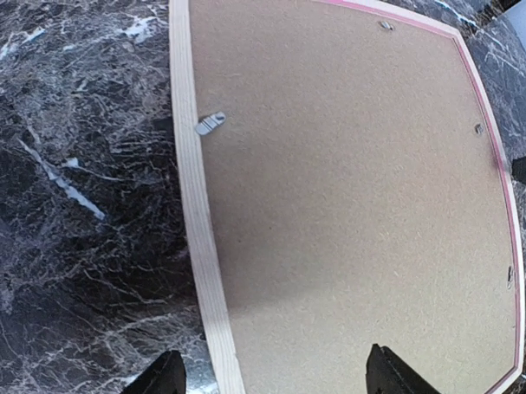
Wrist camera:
Q: Does the small metal clip seen at (212,121) appear on the left or right relative to the tool tip?
A: I'd say left.
Q: How far forward of the tool tip is the small metal clip seen at (212,121), along the tool axis in mm?
A: Around 119mm to go.
Q: The small metal clip seen at (212,121): how far above or below the gripper axis, as the wrist camera sees it in mm?
A: Looks like 65mm up.
